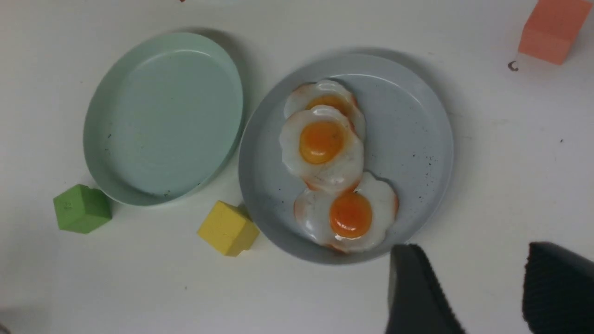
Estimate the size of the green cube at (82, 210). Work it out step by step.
Physical span: about 4.8 cm
Edges: (70, 188), (93, 230)
Apparent span = sqrt((93 - 70)^2 + (230 - 188)^2) = 48 px
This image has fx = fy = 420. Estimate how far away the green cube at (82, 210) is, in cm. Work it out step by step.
Distance = focal length * physical span / apparent span = 420 * 4.8 / 48 = 42.0 cm
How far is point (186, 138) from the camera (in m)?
0.430
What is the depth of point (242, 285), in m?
0.374
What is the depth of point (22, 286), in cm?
45.3
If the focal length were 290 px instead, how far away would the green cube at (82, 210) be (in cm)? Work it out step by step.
Distance = focal length * physical span / apparent span = 290 * 4.8 / 48 = 29.0 cm
